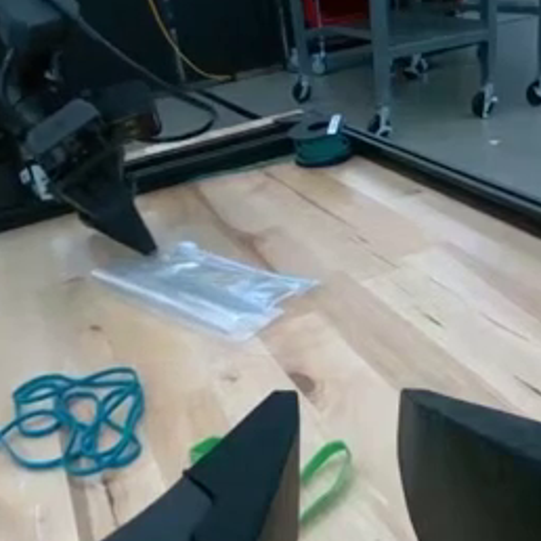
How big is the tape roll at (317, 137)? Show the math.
Real size: about 5.2 cm
Opposite edges: (297, 146), (345, 134)
Size in pixels = sqrt((345 - 297)^2 + (146 - 134)^2) = 49 px
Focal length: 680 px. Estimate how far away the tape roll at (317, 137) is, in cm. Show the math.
Depth = focal length * real size / size in pixels = 680 * 5.2 / 49 = 72.2 cm
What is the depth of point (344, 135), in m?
0.725
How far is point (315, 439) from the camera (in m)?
0.339
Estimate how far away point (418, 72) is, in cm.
402.4
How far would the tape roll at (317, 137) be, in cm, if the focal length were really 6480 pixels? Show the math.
Depth = focal length * real size / size in pixels = 6480 * 5.2 / 49 = 687.7 cm
